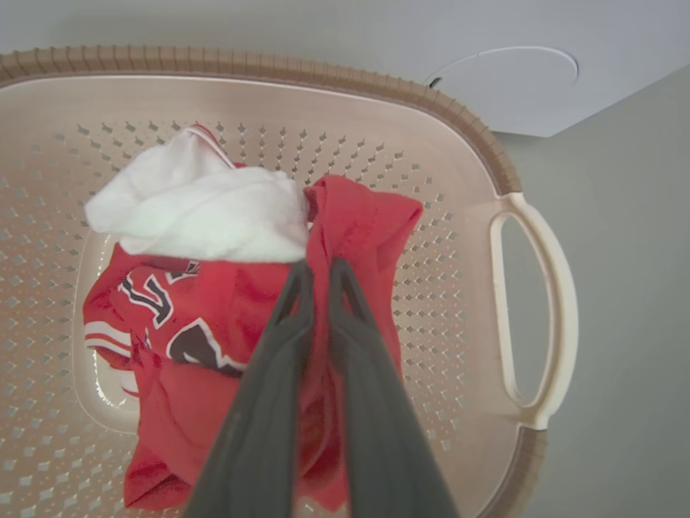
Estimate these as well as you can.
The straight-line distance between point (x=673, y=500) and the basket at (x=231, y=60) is 57.6 cm.
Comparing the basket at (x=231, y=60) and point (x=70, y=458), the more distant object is point (x=70, y=458).
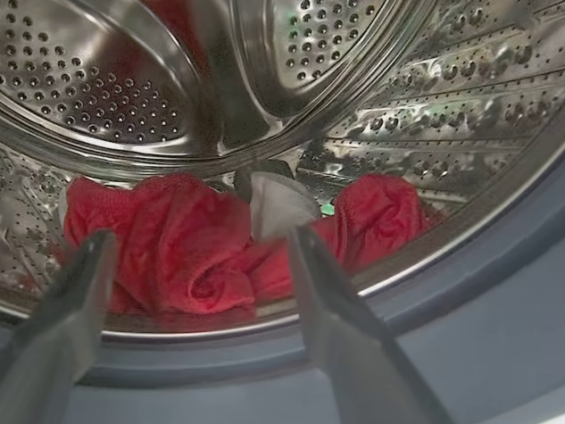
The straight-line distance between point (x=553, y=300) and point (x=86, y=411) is 21.3 cm.
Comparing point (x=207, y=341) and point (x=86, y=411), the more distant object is point (x=207, y=341).
